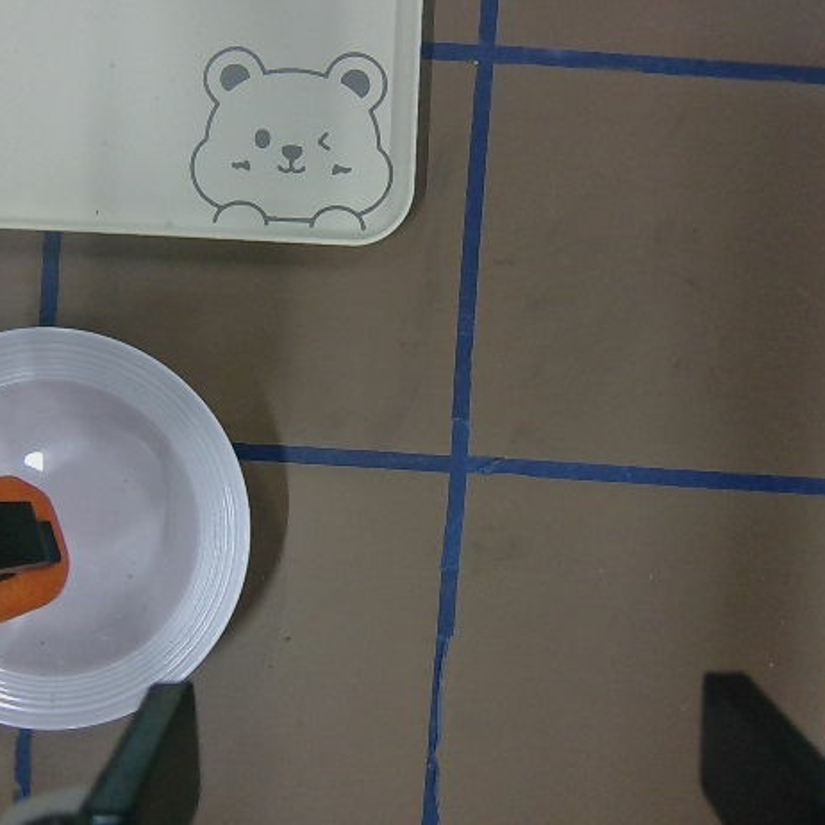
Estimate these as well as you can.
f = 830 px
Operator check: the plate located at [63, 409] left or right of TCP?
Left.

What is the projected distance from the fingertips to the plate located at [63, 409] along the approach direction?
0.310 m.

